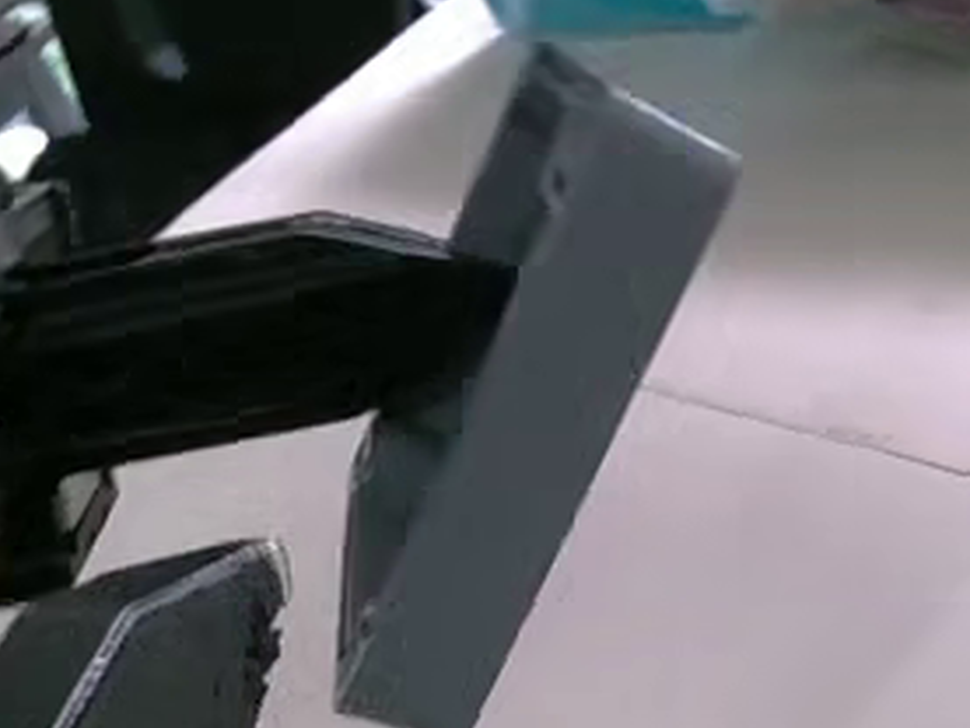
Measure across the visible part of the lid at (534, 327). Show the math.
Actual span ≈ 9.1 cm
Edges: (347, 715), (643, 103)
Span in the image = sqrt((643 - 347)^2 + (715 - 103)^2) = 680 px
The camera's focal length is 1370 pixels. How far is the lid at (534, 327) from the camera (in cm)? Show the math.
Distance = focal length * actual span / span in the image = 1370 * 9.1 / 680 = 18.3 cm
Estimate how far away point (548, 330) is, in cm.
17.4
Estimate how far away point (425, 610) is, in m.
0.186
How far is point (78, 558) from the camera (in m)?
0.209
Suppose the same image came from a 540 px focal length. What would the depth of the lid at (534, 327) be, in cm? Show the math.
Distance = focal length * actual span / span in the image = 540 * 9.1 / 680 = 7.2 cm
